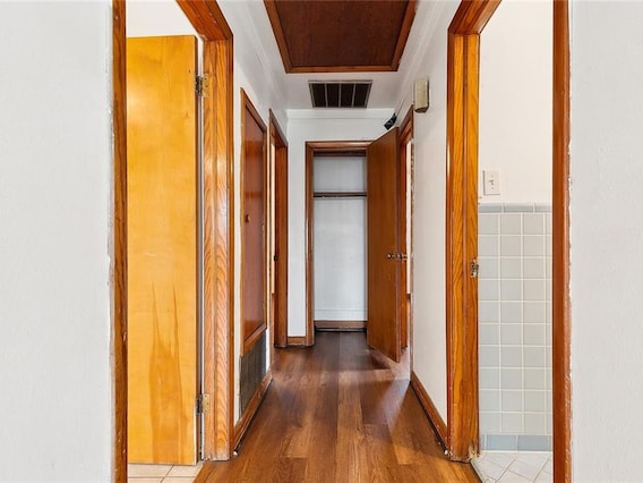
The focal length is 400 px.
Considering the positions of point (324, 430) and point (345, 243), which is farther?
point (345, 243)

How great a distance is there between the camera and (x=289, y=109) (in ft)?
12.9

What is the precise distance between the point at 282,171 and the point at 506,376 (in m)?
2.69

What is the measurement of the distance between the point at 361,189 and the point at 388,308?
1843 mm

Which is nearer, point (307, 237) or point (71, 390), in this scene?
point (71, 390)

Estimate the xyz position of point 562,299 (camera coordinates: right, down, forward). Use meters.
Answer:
(0.59, 0.14, 0.96)

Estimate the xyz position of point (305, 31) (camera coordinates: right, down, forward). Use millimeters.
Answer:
(-105, -1361, 2570)

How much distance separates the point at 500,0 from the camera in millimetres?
1551

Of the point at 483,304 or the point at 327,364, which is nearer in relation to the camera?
the point at 483,304

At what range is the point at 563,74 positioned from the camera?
0.95 meters

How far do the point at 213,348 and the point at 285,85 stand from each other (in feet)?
7.92

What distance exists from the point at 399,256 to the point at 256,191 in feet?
4.45

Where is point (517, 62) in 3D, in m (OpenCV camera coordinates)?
(0.95, -0.86, 1.90)

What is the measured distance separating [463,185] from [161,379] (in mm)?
1641

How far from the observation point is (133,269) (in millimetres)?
1797

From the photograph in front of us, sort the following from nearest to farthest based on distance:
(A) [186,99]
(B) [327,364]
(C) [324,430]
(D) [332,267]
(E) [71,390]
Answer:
(E) [71,390]
(A) [186,99]
(C) [324,430]
(B) [327,364]
(D) [332,267]

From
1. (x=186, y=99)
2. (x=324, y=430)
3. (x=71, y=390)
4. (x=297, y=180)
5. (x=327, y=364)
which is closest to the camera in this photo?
(x=71, y=390)

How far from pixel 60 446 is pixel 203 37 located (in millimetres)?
1683

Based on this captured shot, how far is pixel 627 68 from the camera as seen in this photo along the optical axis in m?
0.75

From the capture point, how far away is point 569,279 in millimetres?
937

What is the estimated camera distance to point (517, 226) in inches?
74.4

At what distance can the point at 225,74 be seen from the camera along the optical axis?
1.86 meters

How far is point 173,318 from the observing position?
1791 millimetres
